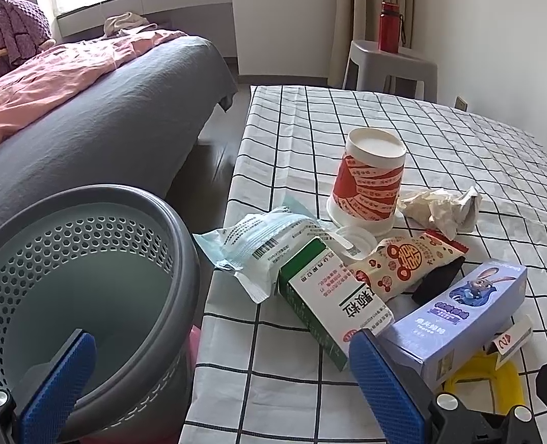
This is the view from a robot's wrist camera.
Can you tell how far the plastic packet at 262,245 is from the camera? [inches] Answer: The camera is 8.6 in from the plastic packet at 262,245.
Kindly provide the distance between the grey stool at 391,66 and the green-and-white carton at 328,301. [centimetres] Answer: Approximately 96.7 cm.
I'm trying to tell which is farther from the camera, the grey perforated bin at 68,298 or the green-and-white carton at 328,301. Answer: My answer is the grey perforated bin.
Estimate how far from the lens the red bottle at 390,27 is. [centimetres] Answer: 87.0 cm from the camera.
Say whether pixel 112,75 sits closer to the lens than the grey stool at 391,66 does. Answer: yep
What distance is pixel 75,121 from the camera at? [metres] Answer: 0.445 m, roughly.
